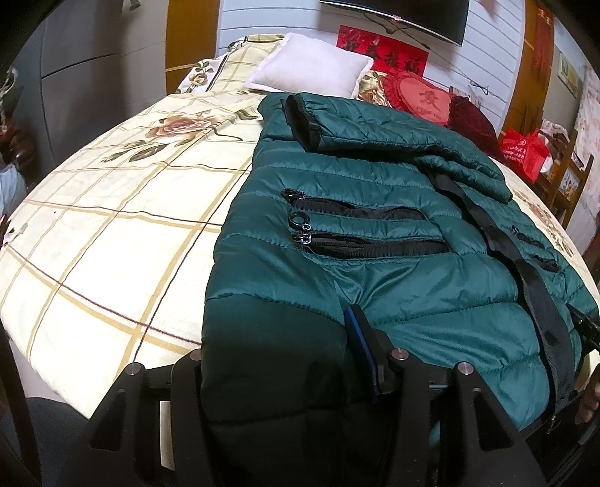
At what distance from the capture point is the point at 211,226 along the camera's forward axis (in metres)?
0.175

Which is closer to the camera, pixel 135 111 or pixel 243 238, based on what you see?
pixel 243 238

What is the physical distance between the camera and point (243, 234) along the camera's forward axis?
121 mm

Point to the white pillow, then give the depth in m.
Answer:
[311, 71], 0.692 m

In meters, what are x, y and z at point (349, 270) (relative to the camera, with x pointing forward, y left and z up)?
(0.125, -0.027, -0.011)

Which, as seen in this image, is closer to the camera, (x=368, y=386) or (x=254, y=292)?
(x=368, y=386)

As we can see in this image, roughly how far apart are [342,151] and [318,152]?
2.5 centimetres

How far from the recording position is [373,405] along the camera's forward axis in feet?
0.198

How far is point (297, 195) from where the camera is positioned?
16.2cm

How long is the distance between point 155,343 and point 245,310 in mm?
72

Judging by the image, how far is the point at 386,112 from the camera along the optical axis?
0.894ft

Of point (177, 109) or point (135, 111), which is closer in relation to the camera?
point (177, 109)

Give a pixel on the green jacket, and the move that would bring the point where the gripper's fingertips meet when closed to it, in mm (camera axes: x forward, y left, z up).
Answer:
(375, 232), offset (15, -49, 47)

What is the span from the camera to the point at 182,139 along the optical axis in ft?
0.986

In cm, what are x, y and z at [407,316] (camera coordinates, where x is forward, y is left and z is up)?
(10.8, -5.5, -3.4)

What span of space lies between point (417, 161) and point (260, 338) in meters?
0.260

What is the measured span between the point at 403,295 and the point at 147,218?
8.18 inches

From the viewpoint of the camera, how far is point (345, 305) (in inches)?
4.42

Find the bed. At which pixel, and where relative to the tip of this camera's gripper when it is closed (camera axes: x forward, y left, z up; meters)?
(113, 232), offset (0.026, 0.169, 0.052)

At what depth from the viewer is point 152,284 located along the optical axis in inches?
5.20
